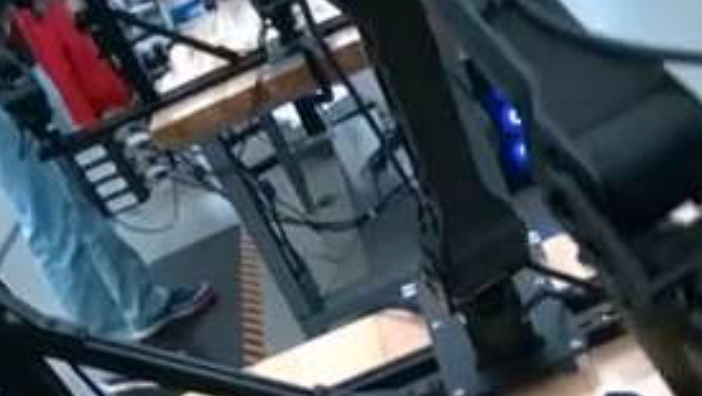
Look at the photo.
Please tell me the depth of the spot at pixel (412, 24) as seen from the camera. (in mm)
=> Looks like 547mm.
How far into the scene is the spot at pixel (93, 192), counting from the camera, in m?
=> 2.041m or so.
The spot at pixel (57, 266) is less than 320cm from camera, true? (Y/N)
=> Y.
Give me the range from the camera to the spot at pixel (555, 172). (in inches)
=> The camera is 14.2in from the spot at pixel (555, 172).
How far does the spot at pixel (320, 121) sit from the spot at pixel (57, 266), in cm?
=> Straight line: 136.9cm.
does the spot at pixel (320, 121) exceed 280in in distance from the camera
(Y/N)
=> N.
